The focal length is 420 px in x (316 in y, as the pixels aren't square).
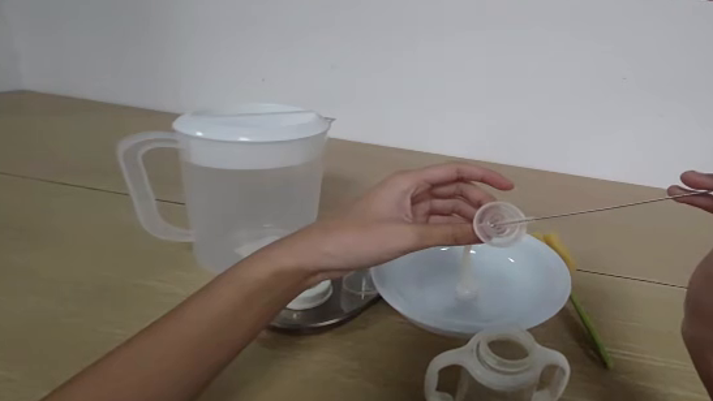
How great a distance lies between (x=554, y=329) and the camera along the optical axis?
0.424 meters

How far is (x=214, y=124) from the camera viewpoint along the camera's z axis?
449 mm

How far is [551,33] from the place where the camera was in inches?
30.67

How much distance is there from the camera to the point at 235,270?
26.9 centimetres

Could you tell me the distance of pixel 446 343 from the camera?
42.7cm

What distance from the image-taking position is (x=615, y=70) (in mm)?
751

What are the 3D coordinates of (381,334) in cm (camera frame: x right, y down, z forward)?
(3.2, 16.3, 45.0)

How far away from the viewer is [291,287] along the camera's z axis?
27.0 cm

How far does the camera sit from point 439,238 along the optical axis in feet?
0.828

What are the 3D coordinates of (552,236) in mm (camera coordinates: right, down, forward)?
(239, 67, 499)

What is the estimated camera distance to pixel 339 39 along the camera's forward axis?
35.42 inches

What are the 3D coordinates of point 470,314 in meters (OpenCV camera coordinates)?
(0.113, 0.147, 0.434)
